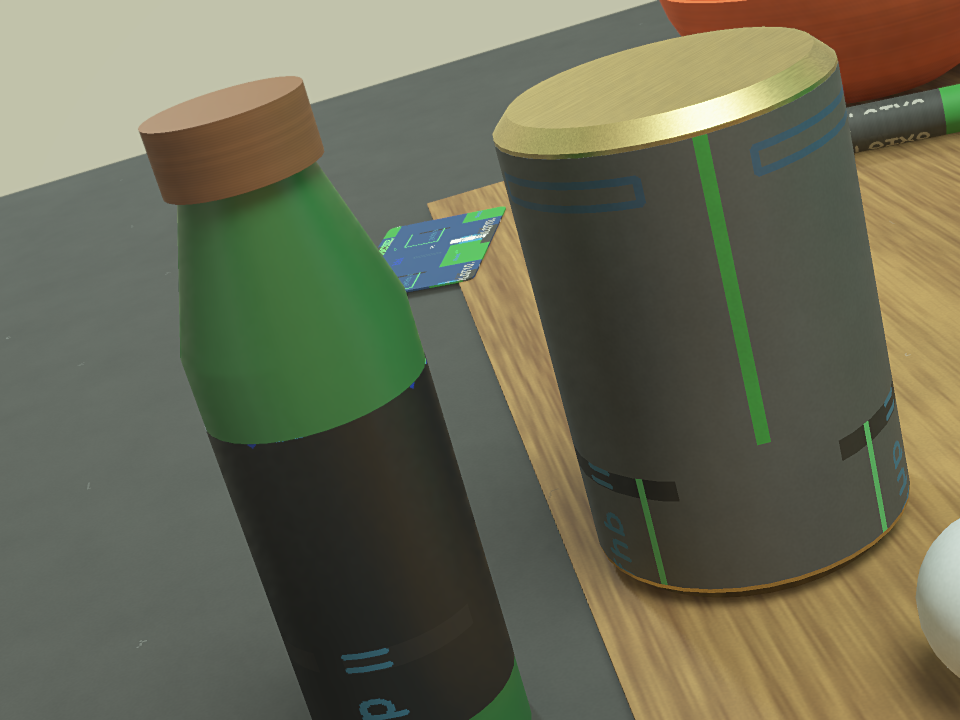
Operator: distance camera the bottle near <326, 420>
Options: 0.088 metres | 0.152 metres | 0.051 metres | 0.261 metres
Robot: 0.261 metres
Operator: Distance of the bottle near <326, 420> relative to the card near <440, 248>?
Options: 0.357 metres | 0.251 metres
Robot: 0.357 metres
Operator: Depth reading at the card near <440, 248>?
Options: 0.613 metres | 1.129 metres
Robot: 0.613 metres
Operator: How far back from the lens is the point at <649, 290>?
Options: 0.297 metres | 0.150 metres
Robot: 0.297 metres
